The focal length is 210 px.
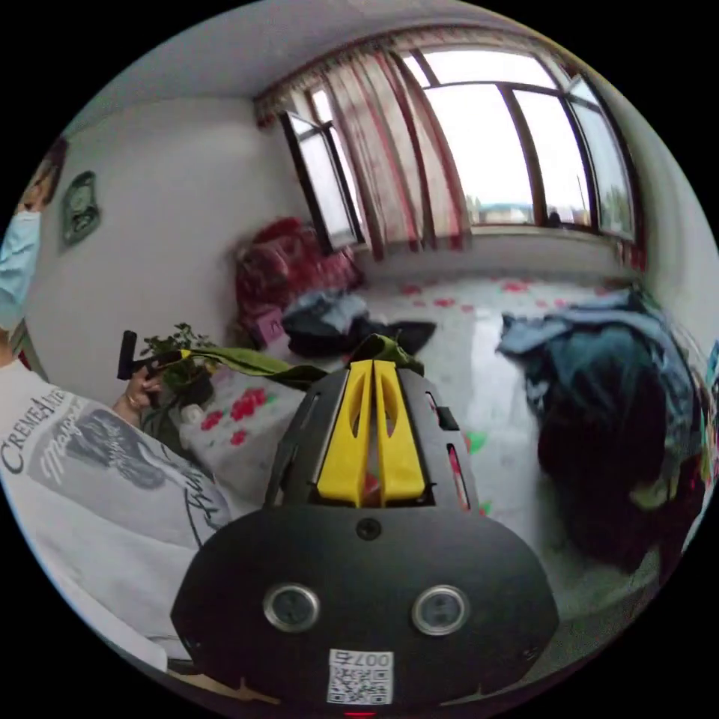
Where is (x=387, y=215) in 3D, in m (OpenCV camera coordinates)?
(0.355, -1.741, 2.045)

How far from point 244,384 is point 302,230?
169.3cm

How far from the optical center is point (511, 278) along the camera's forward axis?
1704mm

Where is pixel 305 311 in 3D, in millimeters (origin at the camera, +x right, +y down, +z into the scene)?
(-303, -327, 1190)

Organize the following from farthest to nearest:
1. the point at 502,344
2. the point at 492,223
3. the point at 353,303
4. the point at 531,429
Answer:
the point at 492,223, the point at 353,303, the point at 502,344, the point at 531,429

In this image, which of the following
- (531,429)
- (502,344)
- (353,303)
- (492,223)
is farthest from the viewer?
(492,223)

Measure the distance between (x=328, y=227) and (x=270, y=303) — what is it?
121.5 cm

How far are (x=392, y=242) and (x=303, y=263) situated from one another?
1092 mm

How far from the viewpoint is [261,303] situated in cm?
185.3

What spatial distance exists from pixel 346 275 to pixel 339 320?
4.868 ft

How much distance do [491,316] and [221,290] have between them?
7.959 ft

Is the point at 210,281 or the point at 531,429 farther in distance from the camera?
the point at 210,281

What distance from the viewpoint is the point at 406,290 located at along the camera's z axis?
6.705ft

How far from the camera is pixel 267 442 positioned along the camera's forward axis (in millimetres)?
816

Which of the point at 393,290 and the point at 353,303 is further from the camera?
the point at 393,290

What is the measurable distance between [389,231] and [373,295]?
0.858 metres

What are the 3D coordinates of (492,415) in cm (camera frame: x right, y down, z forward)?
(47.4, 16.8, 63.6)

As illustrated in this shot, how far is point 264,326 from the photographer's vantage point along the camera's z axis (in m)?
1.670

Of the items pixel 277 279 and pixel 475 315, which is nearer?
pixel 475 315

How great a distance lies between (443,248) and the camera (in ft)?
6.445

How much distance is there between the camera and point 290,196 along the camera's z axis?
202.1cm

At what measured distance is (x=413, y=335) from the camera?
3.443 feet

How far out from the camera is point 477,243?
5.716ft
